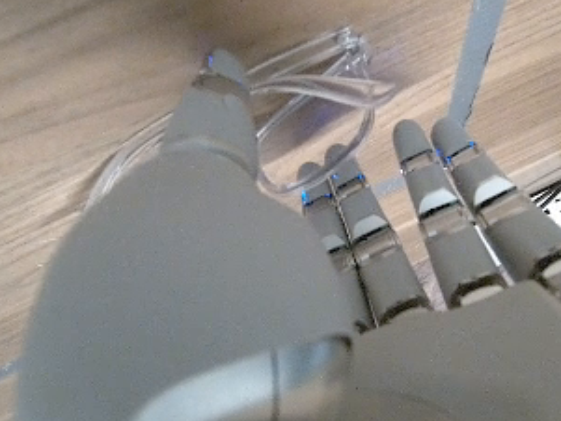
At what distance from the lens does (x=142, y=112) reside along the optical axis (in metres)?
0.161

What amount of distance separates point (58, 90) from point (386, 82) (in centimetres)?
13.1

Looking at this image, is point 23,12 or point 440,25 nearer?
point 23,12

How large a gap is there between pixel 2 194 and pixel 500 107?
264 millimetres

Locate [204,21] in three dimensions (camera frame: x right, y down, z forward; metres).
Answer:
(-0.023, -0.055, 0.137)

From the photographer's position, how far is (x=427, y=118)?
233mm

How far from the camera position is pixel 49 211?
18.9 cm

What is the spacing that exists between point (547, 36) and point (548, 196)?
25.6 cm

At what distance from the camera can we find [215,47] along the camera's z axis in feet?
0.480

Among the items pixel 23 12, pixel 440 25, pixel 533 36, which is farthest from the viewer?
pixel 533 36

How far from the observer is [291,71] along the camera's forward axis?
0.538 ft

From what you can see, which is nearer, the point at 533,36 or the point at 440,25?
the point at 440,25

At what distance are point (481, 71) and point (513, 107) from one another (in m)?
0.067

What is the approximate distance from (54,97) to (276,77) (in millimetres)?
74

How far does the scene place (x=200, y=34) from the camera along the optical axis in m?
0.140

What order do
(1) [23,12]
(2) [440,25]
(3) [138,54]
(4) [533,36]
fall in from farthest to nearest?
(4) [533,36]
(2) [440,25]
(3) [138,54]
(1) [23,12]

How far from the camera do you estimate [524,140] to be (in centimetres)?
31.2

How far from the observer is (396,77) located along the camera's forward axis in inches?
7.52

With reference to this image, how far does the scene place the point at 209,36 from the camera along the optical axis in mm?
142

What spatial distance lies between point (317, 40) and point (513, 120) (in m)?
0.192

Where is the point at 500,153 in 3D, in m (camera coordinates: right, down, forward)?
(0.180, -0.042, 0.316)

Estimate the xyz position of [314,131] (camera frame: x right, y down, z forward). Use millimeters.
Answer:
(17, -35, 201)

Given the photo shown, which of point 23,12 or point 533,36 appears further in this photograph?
point 533,36
